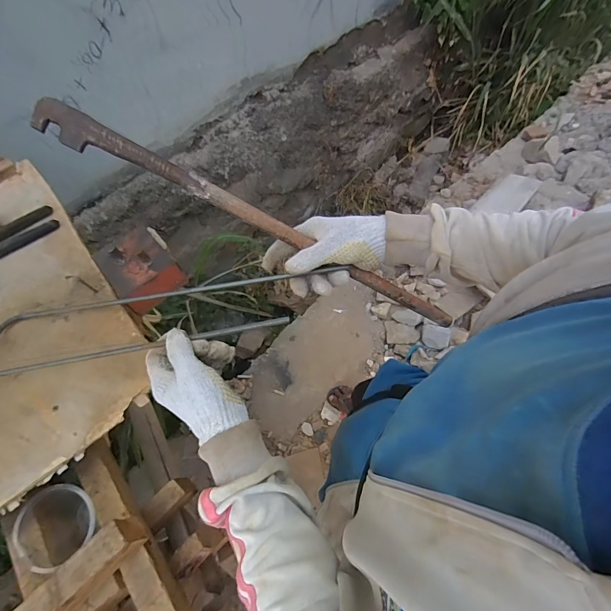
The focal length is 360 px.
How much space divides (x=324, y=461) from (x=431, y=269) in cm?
106.0

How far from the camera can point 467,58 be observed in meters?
2.162

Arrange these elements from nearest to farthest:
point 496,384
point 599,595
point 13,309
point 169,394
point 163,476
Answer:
point 599,595 < point 496,384 < point 169,394 < point 13,309 < point 163,476

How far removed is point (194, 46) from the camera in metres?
1.270

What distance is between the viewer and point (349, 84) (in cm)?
181.6

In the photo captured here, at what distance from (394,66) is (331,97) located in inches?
17.28

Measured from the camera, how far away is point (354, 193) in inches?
88.04

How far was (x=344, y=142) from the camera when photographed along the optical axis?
2.015 metres

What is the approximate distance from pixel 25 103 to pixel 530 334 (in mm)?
1421

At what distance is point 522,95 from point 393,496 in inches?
109.19

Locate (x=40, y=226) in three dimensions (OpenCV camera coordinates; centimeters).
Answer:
(-41.0, -12.3, 56.5)

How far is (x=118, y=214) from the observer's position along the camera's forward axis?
1.420 metres

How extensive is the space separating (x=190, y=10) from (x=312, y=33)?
23.17 inches

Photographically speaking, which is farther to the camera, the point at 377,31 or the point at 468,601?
the point at 377,31

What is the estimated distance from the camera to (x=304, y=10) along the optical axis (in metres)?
1.463

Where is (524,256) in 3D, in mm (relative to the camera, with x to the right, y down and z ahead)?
(252, -56, 421)

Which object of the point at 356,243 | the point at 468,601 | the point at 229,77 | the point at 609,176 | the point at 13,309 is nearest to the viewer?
the point at 468,601

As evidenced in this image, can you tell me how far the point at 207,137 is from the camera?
1.536 meters

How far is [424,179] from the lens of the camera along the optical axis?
2.354 meters

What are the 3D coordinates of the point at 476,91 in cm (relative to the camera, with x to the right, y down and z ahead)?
(105.6, -131.9, 224.7)

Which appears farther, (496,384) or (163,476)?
(163,476)

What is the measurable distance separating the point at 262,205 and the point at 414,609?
185.3 cm

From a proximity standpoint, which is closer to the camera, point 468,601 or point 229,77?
point 468,601
